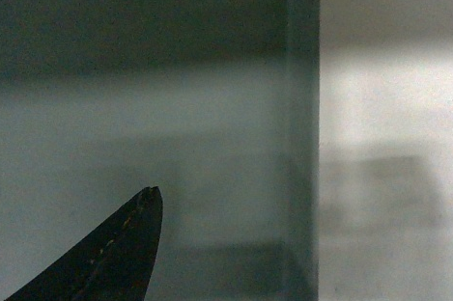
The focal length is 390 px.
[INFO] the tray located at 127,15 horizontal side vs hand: Left
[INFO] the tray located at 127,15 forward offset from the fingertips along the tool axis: 5.2 cm
